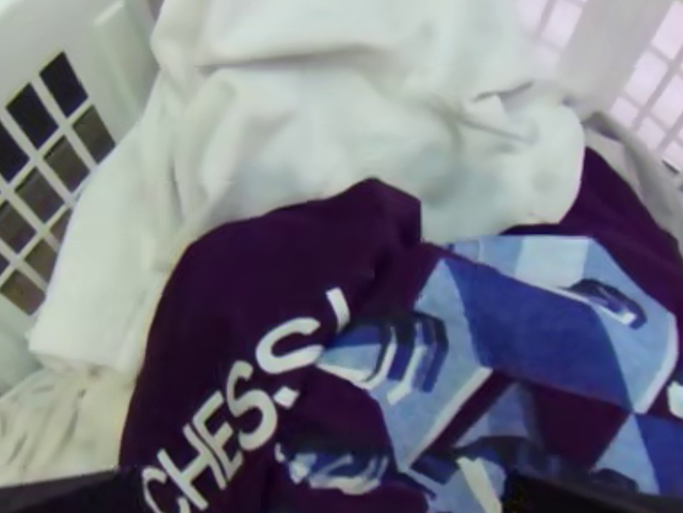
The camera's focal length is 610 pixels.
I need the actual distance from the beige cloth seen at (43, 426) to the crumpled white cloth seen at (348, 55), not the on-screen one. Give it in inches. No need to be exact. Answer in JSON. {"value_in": 9}
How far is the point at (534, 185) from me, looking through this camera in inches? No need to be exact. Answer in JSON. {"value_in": 10}
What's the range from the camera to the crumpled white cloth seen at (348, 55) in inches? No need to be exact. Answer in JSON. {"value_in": 10}
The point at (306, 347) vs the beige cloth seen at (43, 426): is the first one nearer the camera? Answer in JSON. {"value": true}
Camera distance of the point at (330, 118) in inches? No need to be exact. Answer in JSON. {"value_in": 10}
